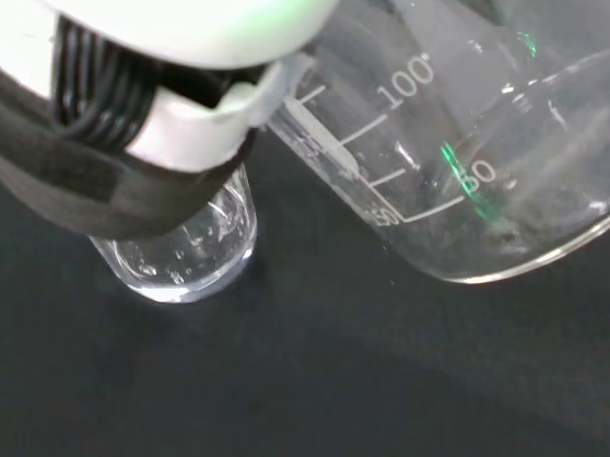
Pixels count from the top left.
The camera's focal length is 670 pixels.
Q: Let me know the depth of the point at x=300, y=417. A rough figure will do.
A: Somewhere near 0.25m.
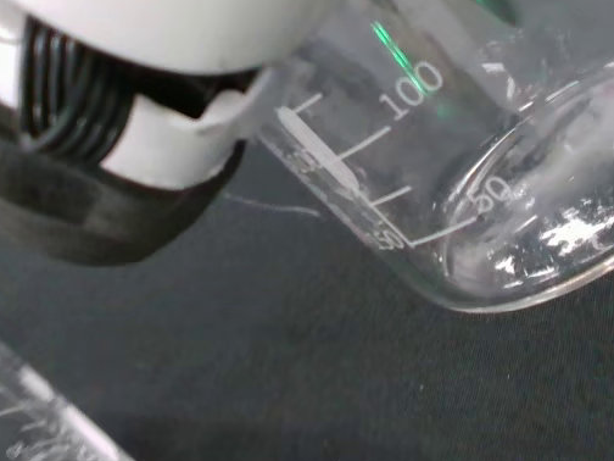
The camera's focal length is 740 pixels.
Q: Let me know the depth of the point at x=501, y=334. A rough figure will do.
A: Somewhere near 0.21m.
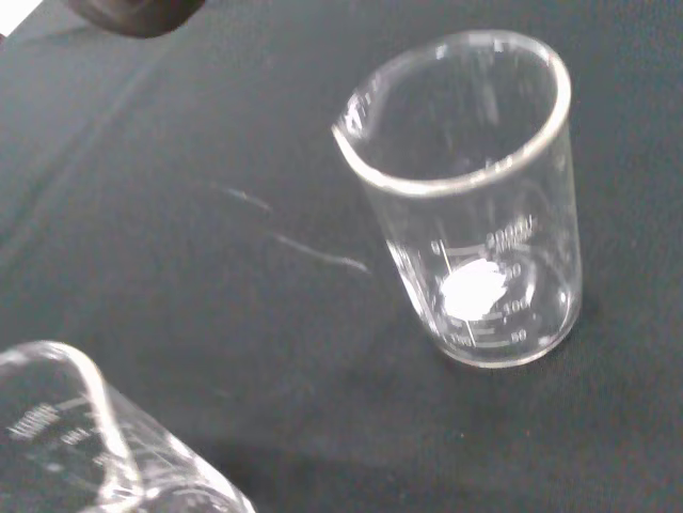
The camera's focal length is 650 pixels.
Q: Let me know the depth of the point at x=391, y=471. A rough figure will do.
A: Somewhere near 0.24m.
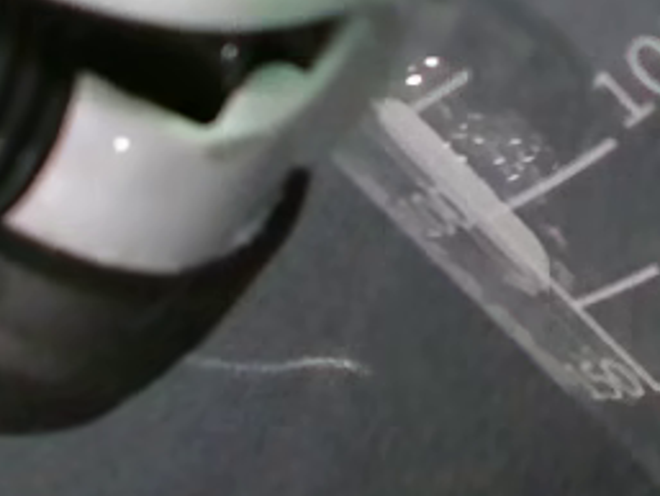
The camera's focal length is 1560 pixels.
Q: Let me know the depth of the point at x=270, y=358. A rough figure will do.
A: Somewhere near 0.24m.
